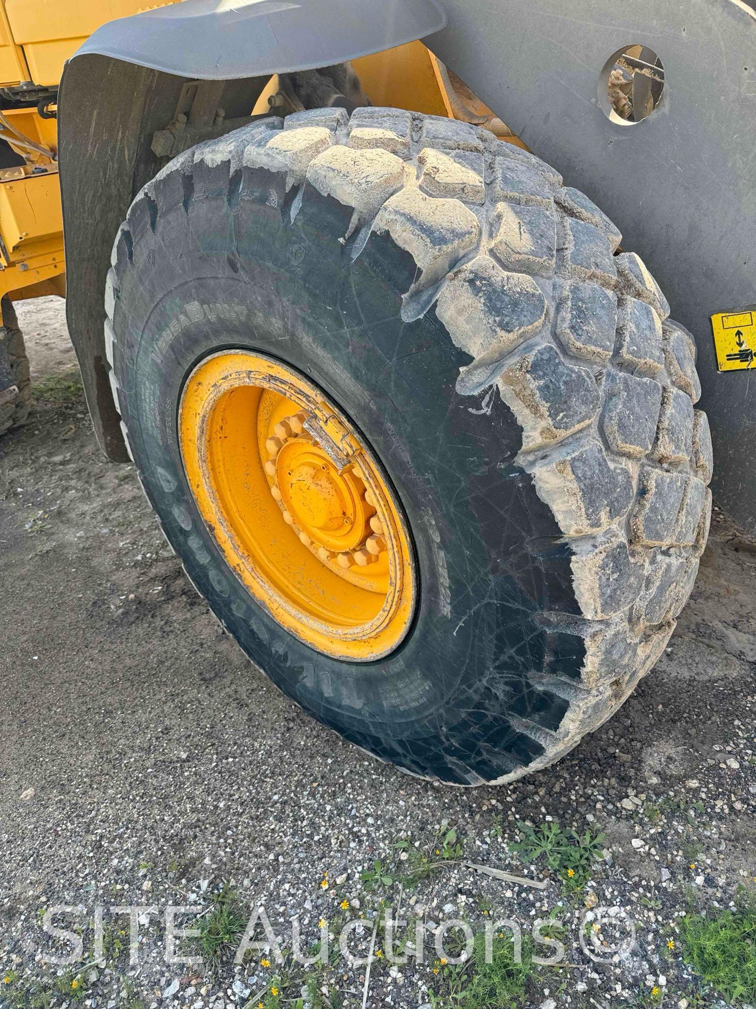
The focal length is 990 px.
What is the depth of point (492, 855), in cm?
258.1
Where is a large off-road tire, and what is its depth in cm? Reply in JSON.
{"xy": [443, 405], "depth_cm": 203.5}
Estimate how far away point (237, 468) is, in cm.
287.8
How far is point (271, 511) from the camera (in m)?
2.983
